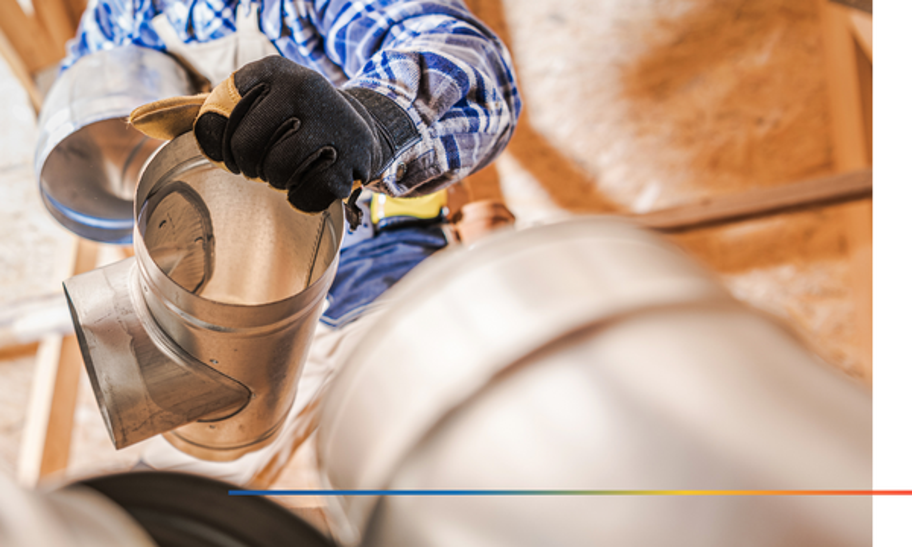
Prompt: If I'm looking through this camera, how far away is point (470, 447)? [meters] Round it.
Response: Approximately 0.29 meters.

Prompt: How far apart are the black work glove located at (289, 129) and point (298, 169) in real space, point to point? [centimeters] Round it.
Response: The distance is about 3 centimeters.

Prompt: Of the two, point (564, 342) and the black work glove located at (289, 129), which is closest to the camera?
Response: The closer one is point (564, 342).

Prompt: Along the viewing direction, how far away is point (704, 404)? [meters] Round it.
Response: Maybe 0.28 meters.

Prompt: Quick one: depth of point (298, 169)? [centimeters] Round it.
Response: Point (298, 169) sits about 41 centimeters away.

